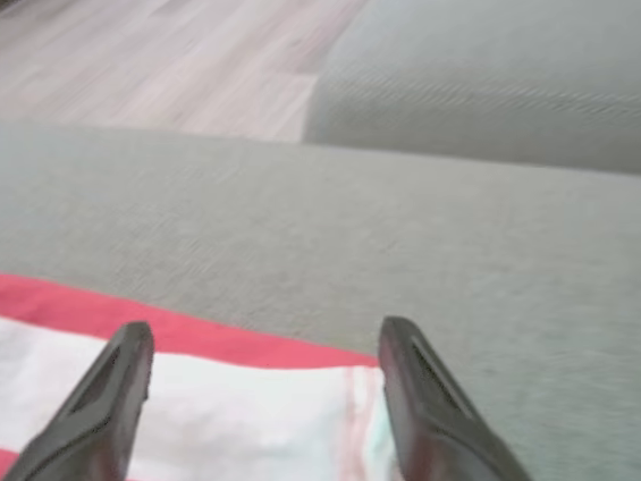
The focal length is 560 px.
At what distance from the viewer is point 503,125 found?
1.359 feet

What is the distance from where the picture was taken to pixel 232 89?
1.226 metres

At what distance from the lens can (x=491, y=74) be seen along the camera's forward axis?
41.9 centimetres

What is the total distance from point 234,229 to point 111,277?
60 millimetres

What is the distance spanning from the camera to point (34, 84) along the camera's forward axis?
1448 millimetres

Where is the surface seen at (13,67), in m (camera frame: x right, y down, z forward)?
(-0.882, -0.500, 1.563)

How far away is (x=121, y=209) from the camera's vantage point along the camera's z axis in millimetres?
290

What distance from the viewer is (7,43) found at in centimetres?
172.1

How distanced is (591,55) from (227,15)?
4.346 feet

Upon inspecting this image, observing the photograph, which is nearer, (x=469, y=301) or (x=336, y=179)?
(x=469, y=301)

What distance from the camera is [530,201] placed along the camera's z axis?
254 mm

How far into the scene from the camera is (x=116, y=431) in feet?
0.264

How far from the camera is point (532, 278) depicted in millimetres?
214

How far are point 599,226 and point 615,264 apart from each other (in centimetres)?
2.5

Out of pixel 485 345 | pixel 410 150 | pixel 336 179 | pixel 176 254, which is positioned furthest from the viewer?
pixel 410 150

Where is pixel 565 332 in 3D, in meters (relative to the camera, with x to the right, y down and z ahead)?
(0.080, 0.031, 0.192)

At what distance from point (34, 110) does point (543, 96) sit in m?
1.274

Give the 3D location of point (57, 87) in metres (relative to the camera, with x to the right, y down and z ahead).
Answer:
(-0.671, -0.391, 1.400)

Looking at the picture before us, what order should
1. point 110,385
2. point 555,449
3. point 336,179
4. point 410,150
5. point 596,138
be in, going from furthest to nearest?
point 410,150 > point 596,138 > point 336,179 > point 555,449 > point 110,385

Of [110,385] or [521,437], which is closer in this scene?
[110,385]

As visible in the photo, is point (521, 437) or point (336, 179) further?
point (336, 179)

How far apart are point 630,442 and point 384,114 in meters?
0.332

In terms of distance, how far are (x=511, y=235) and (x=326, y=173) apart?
0.099 metres
